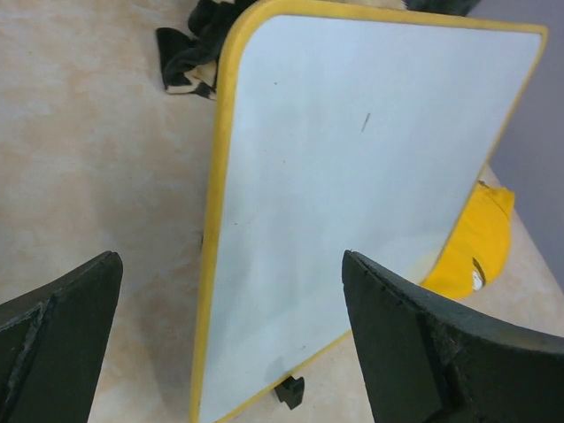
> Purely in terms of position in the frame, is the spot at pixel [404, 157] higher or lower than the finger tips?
The spot at pixel [404, 157] is higher in the frame.
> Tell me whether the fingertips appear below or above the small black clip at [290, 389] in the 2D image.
The fingertips appear above the small black clip at [290, 389] in the 2D image.
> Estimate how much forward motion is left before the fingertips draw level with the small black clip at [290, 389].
That'd be 0.008 m.
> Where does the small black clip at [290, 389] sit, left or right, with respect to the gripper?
Right, as far as I can tell.
